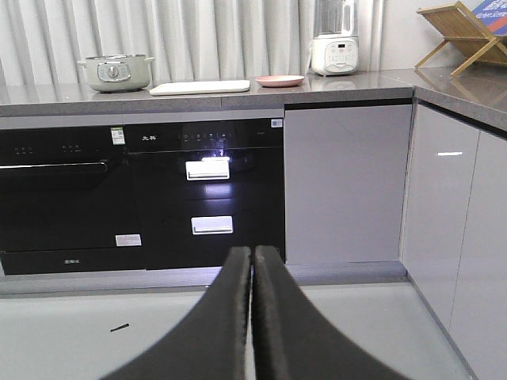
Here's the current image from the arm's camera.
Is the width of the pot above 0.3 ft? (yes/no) yes
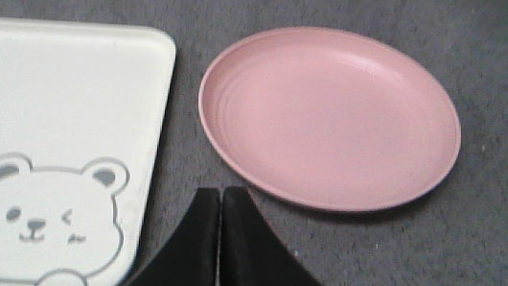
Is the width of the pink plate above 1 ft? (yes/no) no
